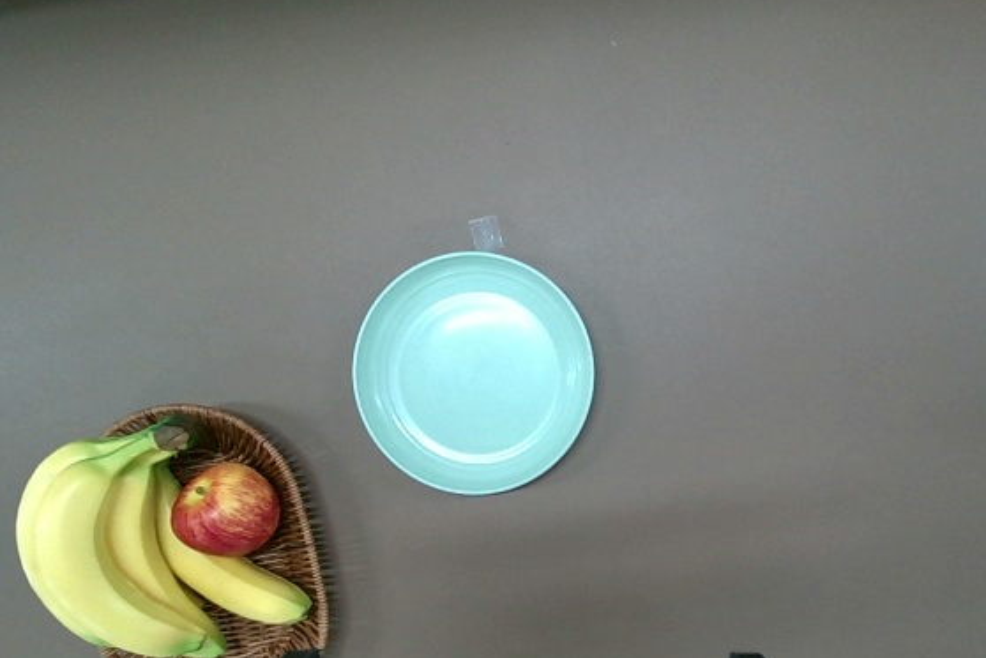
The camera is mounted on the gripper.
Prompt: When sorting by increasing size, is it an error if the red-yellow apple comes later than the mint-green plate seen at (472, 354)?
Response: yes

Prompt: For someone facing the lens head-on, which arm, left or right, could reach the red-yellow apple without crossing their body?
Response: right

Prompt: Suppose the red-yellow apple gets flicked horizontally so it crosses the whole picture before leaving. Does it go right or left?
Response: right

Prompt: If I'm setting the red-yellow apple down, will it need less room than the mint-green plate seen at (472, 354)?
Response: yes

